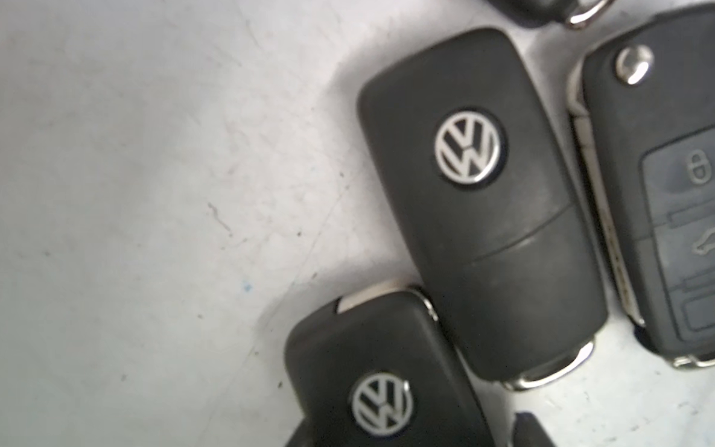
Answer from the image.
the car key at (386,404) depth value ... 8.1 cm.
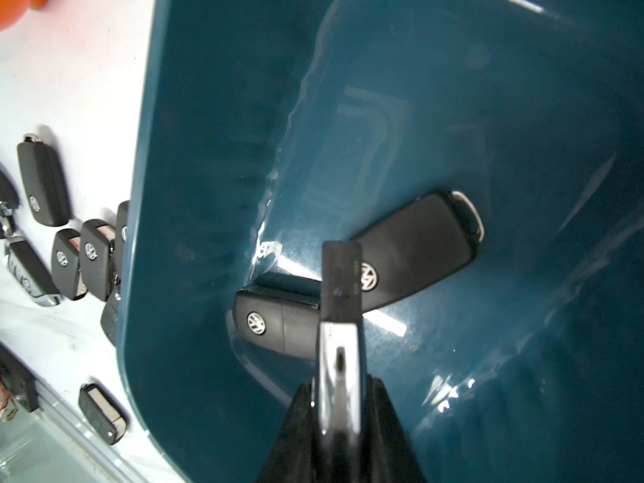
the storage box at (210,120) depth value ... 10.6 cm.
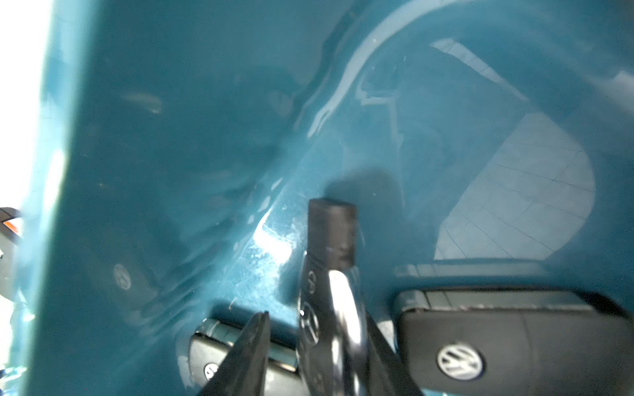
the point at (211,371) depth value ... 10.9 cm.
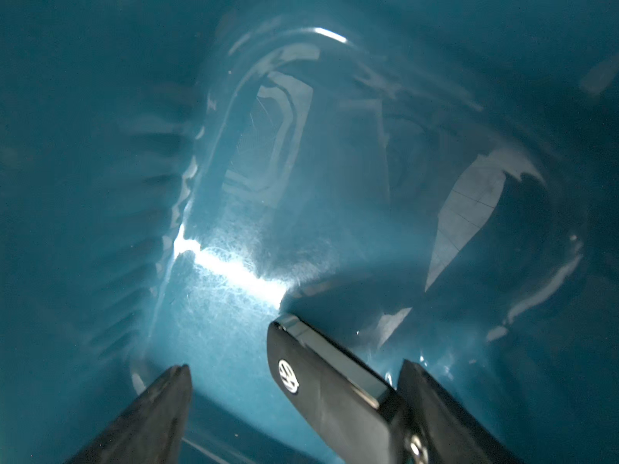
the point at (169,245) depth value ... 12.4 cm.
